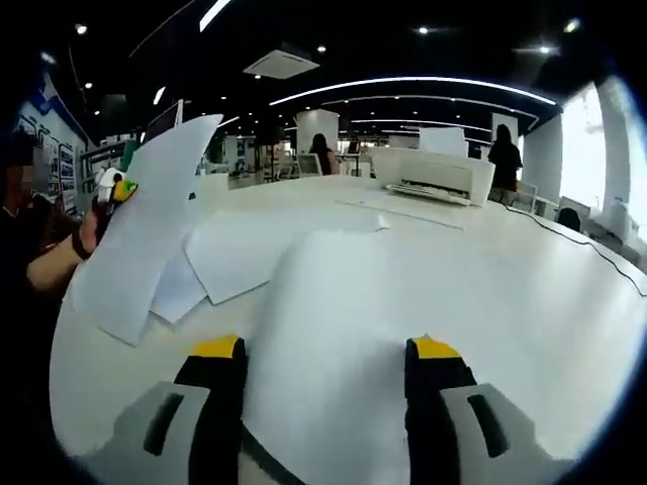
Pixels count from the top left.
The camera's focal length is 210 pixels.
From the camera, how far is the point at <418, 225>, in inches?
13.3 in
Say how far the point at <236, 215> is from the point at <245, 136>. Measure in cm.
550.7 cm
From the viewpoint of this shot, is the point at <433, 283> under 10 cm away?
No
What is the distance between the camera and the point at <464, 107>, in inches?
151.0 in
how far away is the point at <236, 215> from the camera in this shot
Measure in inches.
15.5 in
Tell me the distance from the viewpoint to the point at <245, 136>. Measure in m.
4.762 m
